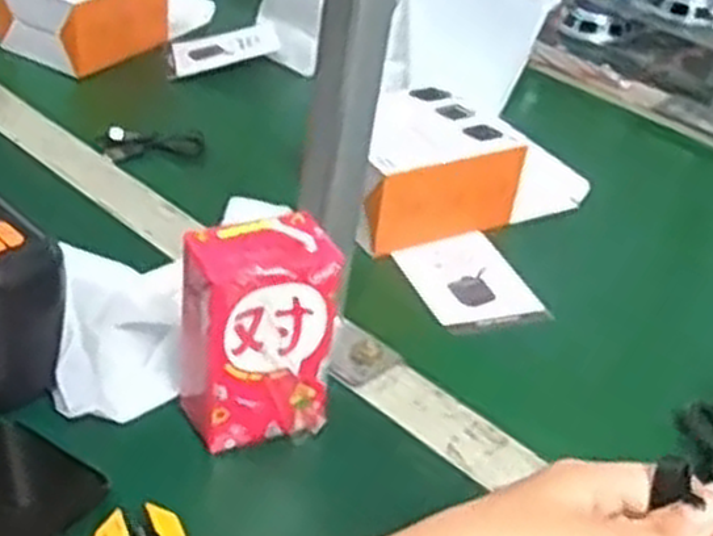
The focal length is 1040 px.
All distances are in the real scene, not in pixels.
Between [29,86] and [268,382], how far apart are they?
1.628 feet

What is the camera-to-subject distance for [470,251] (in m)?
0.694

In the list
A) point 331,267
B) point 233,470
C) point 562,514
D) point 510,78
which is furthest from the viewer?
point 510,78

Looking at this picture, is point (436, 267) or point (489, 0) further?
point (489, 0)

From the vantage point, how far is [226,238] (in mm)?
473

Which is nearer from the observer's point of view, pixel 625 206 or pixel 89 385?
pixel 89 385

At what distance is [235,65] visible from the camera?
0.880 metres

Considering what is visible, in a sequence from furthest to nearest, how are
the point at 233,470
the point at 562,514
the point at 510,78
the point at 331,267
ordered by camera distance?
the point at 510,78 → the point at 233,470 → the point at 331,267 → the point at 562,514

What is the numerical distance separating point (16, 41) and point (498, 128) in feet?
1.430

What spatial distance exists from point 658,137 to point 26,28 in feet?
1.788

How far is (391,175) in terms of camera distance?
0.647 m

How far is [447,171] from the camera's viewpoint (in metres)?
0.663

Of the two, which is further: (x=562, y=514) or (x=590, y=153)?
(x=590, y=153)

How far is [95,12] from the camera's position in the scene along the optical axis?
84.3 centimetres

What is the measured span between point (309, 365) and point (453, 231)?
228 millimetres

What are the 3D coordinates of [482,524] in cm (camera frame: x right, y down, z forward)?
(4.0, 8.3, 33.6)

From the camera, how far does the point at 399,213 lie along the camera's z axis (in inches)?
26.37

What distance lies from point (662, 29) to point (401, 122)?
1.301 ft

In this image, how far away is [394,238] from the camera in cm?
68.2

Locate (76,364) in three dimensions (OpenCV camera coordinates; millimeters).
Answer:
(-138, 47, 500)

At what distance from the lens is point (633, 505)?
0.363 m

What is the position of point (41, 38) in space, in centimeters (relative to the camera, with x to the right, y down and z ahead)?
(-26.9, -19.6, 88.0)

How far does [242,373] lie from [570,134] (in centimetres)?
54.9
